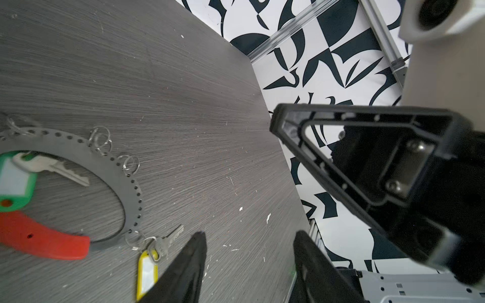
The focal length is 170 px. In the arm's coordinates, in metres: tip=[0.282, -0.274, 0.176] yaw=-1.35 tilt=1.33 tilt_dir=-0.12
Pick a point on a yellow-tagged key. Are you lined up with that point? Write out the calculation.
Yellow-tagged key: at (147, 273)
Spot straight below the gripper: (115, 267)
Error right in the picture ≈ 0.033 m
Error up in the picture ≈ -0.003 m
Picture right, in the arm's axes = (cos(yaw), sin(yaw)) = (cos(-1.35), sin(-1.35)) = (0.219, -0.976)
Picture up, in the arm's axes = (-sin(yaw), cos(yaw)) = (0.976, 0.219)
Move = error right × picture right + error up × picture up = 0.033 × (0.219, -0.976) + (-0.003) × (0.976, 0.219) = (0.004, -0.033) m
Target = tip + move = (0.282, -0.274) + (0.004, -0.033) = (0.286, -0.307) m
Length of the move = √(0.004² + (-0.033)²) = 0.033 m
Lined up (within 0.02 m)? 0.033 ≥ 0.02, so no
